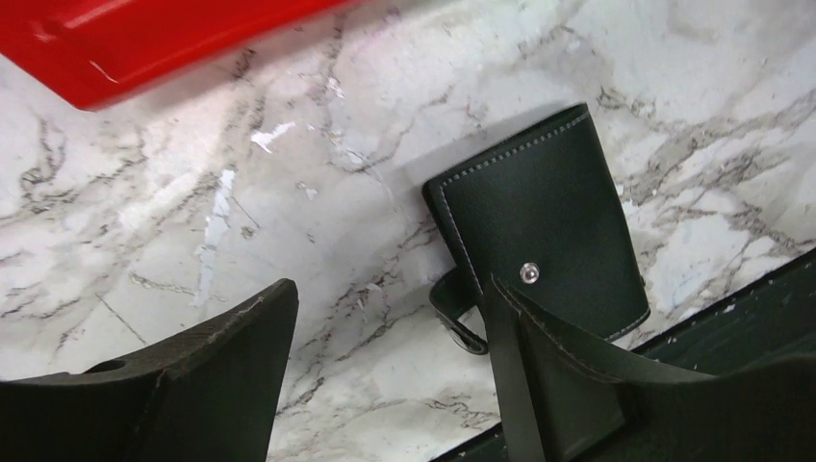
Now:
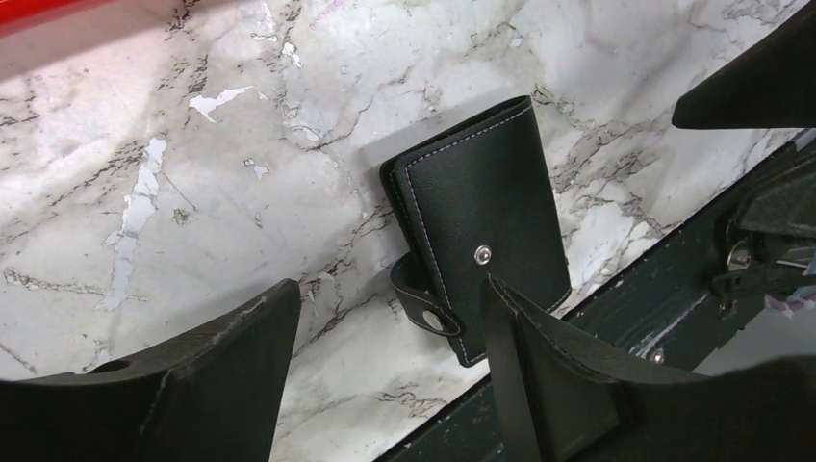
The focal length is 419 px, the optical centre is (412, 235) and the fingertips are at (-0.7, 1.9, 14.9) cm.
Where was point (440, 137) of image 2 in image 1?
[483, 153]
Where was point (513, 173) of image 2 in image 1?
[564, 188]
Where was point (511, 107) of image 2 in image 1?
[562, 118]
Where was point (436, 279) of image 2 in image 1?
[477, 296]
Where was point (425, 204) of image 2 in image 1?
[463, 221]
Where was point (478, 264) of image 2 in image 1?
[525, 282]
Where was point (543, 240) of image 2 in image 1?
[606, 258]
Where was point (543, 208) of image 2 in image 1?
[605, 223]
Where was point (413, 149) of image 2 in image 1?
[454, 166]
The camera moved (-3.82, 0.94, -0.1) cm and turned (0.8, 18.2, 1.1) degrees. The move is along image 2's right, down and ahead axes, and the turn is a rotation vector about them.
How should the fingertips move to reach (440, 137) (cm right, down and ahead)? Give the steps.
In image 1: (483, 153)
Lens distortion: small
With the camera's turn undone = (483, 153) rotated by (-0.8, -18.2, -1.1) degrees = (347, 159)
Shift in x = 347 − 440 = -93 px
Pixels from centre = 347 − 412 = -65 px
Depth = (focal length × move right − pixels from centre × move ahead) / shift = (419 × (-3.82) − (-65) × (-0.1)) / (-93) = (-1600.58 − 6.5) / (-93) = -1607.08 / (-93) = 17.3 cm
Right of the camera = (x − centre x) × depth / focal length = (440 − 412) × 17.3 / 419 = 1.2 cm
Down from the camera = (y − centre y) × depth / focal length = (137 − 235) × 17.3 / 419 = -4.0 cm
From the fingertips = (right, down, depth) − fingertips = (1.2, -4.0, 17.3) − (-0.7, 1.9, 14.9) = (1.9, -5.9, 2.4) cm
Between the fingers? no
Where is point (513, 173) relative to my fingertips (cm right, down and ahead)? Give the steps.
In image 1: (564, 188)
Lens distortion: small
With the camera's turn undone = (564, 188) rotated by (-0.8, -18.2, -1.1) degrees = (424, 195)
Shift in x = 424 − 513 = -89 px
Pixels from centre = 424 − 412 = 12 px
Depth = (focal length × move right − pixels from centre × move ahead) / shift = (419 × (-3.82) − 12 × (-0.1)) / (-89) = (-1600.58 − (-1.2)) / (-89) = -1599.38 / (-89) = 18.0 cm
Right of the camera = (x − centre x) × depth / focal length = (513 − 412) × 18.0 / 419 = 4.3 cm
Down from the camera = (y − centre y) × depth / focal length = (173 − 235) × 18.0 / 419 = -2.7 cm
From the fingertips = (right, down, depth) − fingertips = (4.3, -2.7, 18.0) − (-0.7, 1.9, 14.9) = (5.0, -4.6, 3.1) cm
Between the fingers? no
